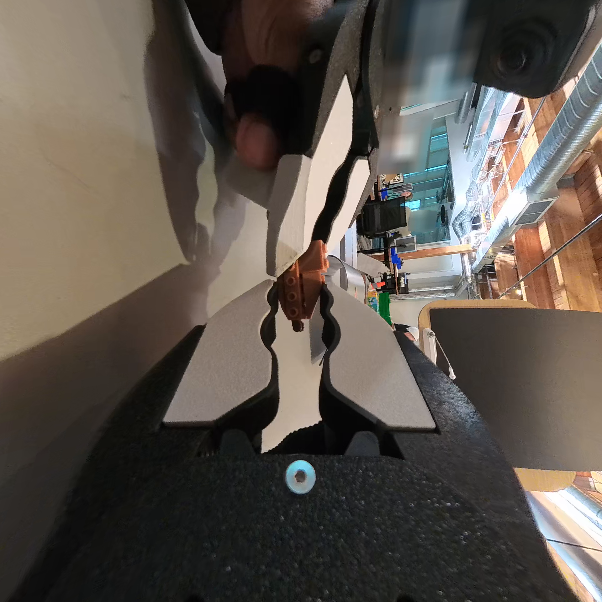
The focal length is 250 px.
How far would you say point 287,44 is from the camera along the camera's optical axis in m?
0.12

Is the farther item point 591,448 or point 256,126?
point 591,448

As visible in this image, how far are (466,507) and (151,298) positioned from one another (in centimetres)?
13.9

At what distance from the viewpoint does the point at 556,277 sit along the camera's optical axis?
394.7 centimetres

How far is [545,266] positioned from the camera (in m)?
4.28

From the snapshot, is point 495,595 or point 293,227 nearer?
point 495,595

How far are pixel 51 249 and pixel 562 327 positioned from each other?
2.437 ft

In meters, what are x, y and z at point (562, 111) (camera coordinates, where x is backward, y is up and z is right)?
(-2.627, 1.972, 2.715)

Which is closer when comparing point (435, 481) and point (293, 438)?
point (435, 481)

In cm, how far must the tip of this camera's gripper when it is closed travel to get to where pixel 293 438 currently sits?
17.1

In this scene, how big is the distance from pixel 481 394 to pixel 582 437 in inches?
7.05

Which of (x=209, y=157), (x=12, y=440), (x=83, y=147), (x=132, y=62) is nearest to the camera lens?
(x=12, y=440)

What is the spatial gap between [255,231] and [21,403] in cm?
17.6

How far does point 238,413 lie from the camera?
65 mm

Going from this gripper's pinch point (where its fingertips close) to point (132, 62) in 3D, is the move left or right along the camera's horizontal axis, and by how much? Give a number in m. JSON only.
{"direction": "left", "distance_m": 0.083}

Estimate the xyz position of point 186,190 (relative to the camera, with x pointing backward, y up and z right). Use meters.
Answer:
(-0.152, 0.067, -0.069)

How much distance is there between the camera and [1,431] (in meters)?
0.08

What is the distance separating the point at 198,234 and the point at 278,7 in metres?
0.12

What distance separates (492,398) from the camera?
47.6 cm

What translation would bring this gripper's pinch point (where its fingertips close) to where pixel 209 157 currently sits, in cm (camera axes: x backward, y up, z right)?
(-2.9, 9.0, -6.2)

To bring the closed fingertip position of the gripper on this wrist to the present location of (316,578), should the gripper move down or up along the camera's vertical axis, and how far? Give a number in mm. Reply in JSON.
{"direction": "down", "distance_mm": 51}

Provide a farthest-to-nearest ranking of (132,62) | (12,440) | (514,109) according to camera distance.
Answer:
1. (514,109)
2. (132,62)
3. (12,440)

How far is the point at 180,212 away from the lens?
147 mm

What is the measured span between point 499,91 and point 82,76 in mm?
6866

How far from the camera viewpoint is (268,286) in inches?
4.69

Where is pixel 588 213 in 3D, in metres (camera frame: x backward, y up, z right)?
(-3.439, 1.185, 3.908)

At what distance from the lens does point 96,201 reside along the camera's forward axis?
4.19 inches
